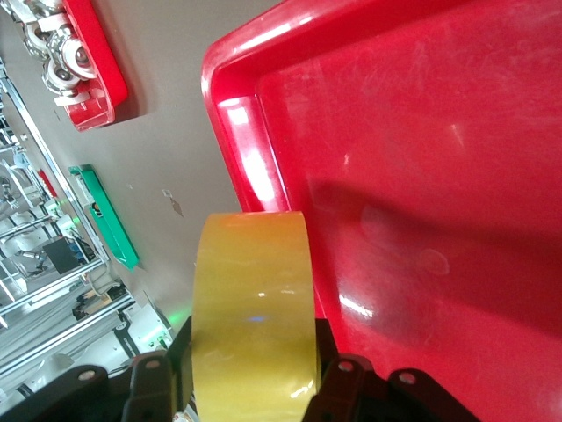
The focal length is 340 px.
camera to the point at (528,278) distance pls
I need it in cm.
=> 14.7
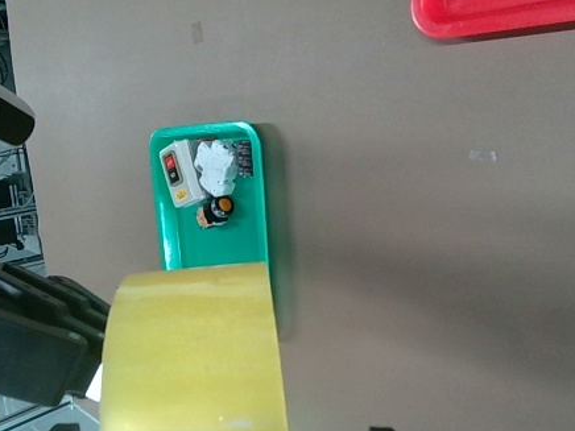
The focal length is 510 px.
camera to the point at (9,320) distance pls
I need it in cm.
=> 18.8
